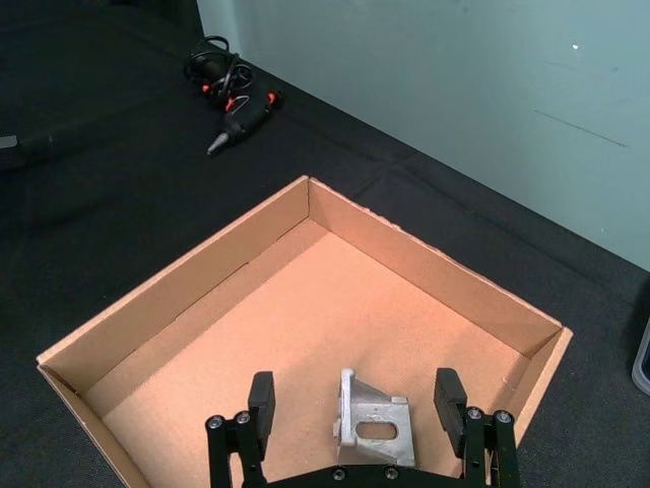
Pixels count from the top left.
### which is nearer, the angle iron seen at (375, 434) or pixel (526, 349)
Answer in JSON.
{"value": "angle iron seen at (375, 434)"}

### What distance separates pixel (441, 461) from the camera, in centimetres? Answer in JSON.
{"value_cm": 20.8}

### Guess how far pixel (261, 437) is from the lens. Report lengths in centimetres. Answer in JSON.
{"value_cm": 13.2}

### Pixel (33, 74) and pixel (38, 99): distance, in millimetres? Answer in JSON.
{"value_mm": 62}

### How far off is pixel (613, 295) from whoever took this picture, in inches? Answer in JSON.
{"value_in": 11.3}

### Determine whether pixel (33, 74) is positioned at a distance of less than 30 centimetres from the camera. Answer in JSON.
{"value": false}

